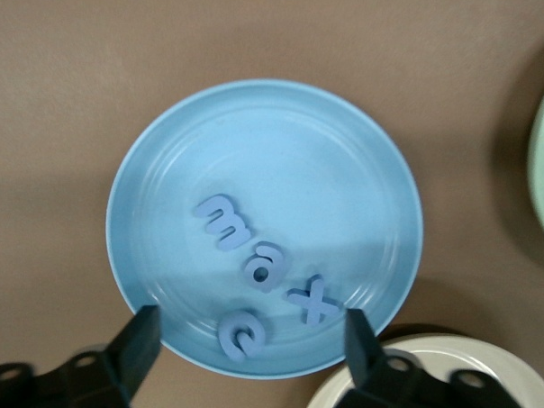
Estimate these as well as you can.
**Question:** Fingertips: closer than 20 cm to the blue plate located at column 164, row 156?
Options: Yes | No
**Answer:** Yes

